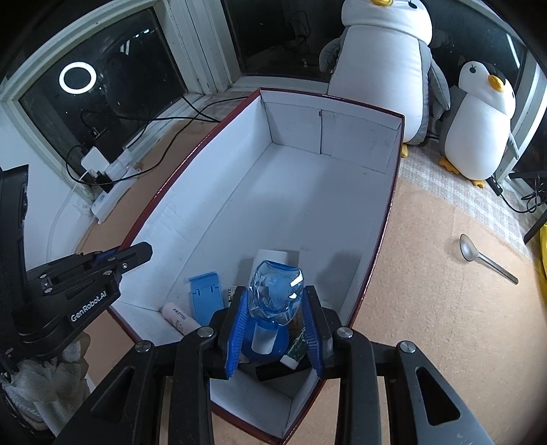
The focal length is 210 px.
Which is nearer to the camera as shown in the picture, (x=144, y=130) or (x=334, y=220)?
(x=334, y=220)

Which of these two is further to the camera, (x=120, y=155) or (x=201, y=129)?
(x=201, y=129)

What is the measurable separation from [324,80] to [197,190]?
1.269ft

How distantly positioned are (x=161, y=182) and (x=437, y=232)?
0.436m

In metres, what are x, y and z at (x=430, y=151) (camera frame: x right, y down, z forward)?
(0.279, -0.155, 0.278)

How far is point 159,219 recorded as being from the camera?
0.183 m

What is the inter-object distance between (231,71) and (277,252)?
1.662 ft

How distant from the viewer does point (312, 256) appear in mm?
229

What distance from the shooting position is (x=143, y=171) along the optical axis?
355 millimetres

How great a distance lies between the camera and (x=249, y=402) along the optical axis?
11.8cm

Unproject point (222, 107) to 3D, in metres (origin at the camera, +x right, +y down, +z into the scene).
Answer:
(-0.122, -0.306, 0.417)

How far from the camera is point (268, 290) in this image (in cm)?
11.3

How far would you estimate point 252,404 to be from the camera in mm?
117

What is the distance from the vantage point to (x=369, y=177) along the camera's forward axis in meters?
0.264

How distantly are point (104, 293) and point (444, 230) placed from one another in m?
0.358

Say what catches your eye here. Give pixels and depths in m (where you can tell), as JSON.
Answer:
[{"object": "blue stand", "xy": [204, 294], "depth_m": 0.222}, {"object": "small clear blue bottle", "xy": [275, 291]}, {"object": "white tube", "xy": [179, 318], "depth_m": 0.199}, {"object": "metal spoon", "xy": [485, 257]}]

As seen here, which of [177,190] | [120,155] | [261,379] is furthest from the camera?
[120,155]

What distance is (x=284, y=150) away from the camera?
1.008ft
